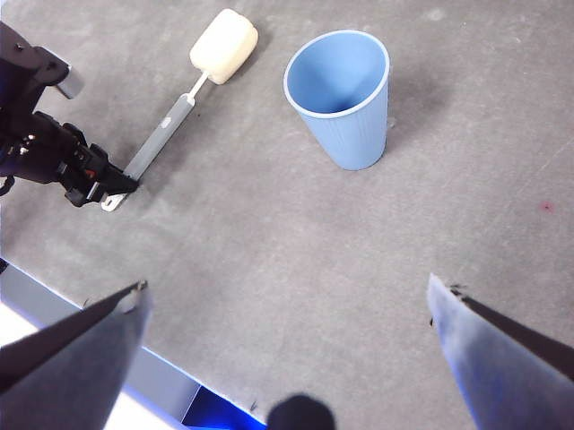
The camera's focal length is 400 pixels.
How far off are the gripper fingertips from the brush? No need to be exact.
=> 41 centimetres.
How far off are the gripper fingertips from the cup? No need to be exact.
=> 30 centimetres.
